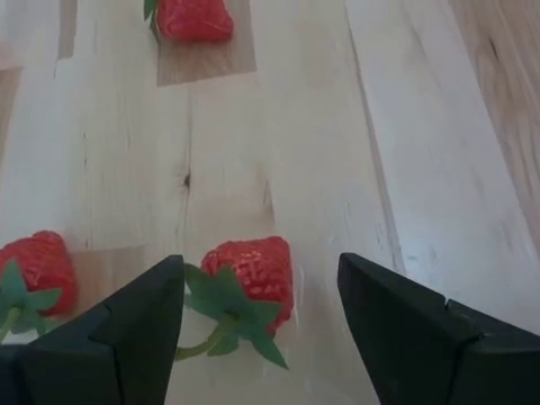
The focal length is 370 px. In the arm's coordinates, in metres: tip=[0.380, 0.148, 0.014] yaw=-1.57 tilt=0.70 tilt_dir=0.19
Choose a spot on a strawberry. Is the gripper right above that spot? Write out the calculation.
Strawberry: at (249, 270)
Spot straight below the gripper: (263, 266)
Offset right in the image ≈ -0.004 m
Offset up in the image ≈ -0.001 m
Image right, in the arm's axes = (cos(yaw), sin(yaw)) = (cos(-1.57), sin(-1.57)) = (0.001, -1.000)
Image up, in the arm's axes = (-sin(yaw), cos(yaw)) = (1.000, 0.001)
Move = offset right × image right + offset up × image up = -0.004 × (0.001, -1.000) + (-0.001) × (1.000, 0.001) = (-0.001, 0.004) m
Target = tip + move = (0.380, 0.148) + (-0.001, 0.004) = (0.379, 0.152) m
Distance to move = √((-0.001)² + 0.004²) = 0.004 m
Lined up (within 0.02 m)? 0.004 < 0.02, so yes
